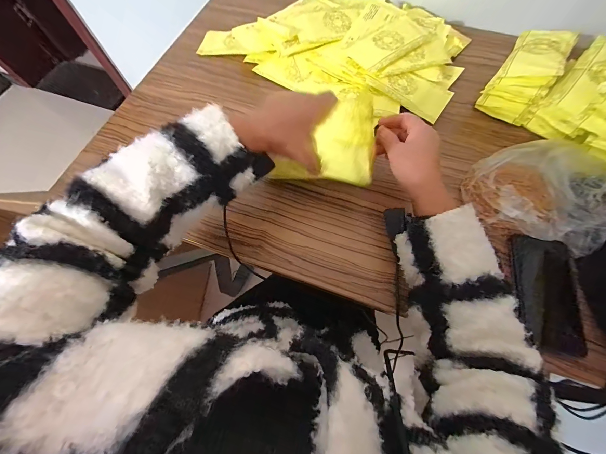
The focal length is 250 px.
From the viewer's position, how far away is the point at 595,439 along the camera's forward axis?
40.5 cm

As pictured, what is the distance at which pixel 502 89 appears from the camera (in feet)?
1.488

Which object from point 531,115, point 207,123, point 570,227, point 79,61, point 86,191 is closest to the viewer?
point 86,191

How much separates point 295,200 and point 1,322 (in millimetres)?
336

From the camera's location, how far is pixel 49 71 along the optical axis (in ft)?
5.583

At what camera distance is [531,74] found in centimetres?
41.8

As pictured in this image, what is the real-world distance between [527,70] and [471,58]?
0.170m

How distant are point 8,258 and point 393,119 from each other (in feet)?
1.500

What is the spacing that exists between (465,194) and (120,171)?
47.8 cm

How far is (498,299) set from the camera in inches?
10.96

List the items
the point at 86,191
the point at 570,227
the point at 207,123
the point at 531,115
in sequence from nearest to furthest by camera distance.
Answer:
the point at 86,191 → the point at 207,123 → the point at 570,227 → the point at 531,115

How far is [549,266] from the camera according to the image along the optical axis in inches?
15.58

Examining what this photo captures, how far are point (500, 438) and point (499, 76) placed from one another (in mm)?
535

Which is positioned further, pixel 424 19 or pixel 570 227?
pixel 424 19

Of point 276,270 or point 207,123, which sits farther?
point 276,270

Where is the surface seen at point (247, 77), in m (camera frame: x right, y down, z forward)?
(-0.121, -0.323, 0.548)

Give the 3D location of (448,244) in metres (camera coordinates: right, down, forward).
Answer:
(0.169, 0.020, 0.295)

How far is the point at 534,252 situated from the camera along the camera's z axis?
1.359 feet

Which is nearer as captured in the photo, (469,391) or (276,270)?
(469,391)

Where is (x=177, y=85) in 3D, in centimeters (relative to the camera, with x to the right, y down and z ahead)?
(-26.1, -29.4, 52.9)

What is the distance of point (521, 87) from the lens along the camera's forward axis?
1.422ft

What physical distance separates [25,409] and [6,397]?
0.010 meters

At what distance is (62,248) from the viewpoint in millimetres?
218
